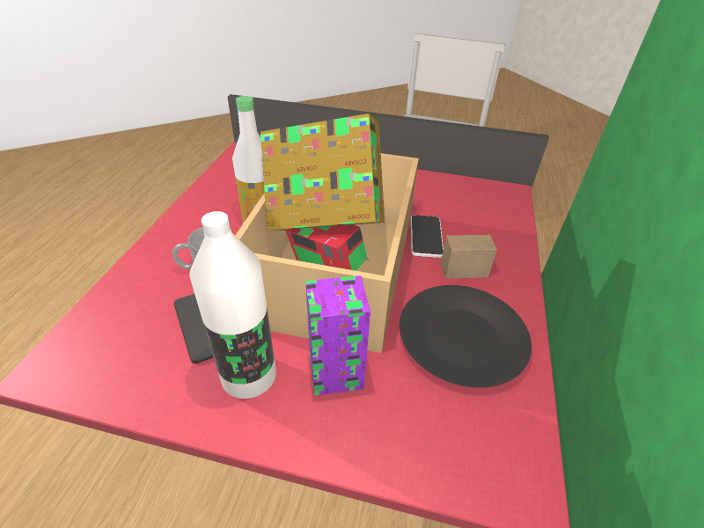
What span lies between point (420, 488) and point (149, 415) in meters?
0.406

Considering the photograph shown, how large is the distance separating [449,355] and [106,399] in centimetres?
54.9

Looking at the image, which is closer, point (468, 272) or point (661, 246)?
point (661, 246)

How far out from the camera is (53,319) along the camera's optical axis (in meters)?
1.827

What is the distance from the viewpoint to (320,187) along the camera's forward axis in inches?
29.29

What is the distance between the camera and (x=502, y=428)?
66.2cm

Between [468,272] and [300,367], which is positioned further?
[468,272]

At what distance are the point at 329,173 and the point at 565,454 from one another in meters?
0.758

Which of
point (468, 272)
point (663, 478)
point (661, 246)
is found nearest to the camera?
point (663, 478)

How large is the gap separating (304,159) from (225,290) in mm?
312

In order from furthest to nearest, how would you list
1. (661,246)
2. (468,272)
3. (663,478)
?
(468,272)
(661,246)
(663,478)

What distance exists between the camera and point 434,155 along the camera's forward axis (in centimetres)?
122.1

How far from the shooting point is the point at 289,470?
1.991 ft

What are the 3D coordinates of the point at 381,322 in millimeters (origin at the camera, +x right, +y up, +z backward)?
(47, -93, -706)

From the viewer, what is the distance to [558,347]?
109.5 cm

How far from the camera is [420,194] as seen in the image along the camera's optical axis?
3.702ft

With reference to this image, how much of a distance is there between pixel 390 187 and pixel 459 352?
0.395 meters

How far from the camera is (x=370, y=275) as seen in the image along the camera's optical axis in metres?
0.654

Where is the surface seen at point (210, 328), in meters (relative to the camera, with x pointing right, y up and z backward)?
(-0.186, -0.085, -0.584)

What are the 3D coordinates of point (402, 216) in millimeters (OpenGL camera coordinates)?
(88, 83, -767)

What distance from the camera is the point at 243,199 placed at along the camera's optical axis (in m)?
0.902

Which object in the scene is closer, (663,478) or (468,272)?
(663,478)

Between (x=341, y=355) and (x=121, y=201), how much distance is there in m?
2.277
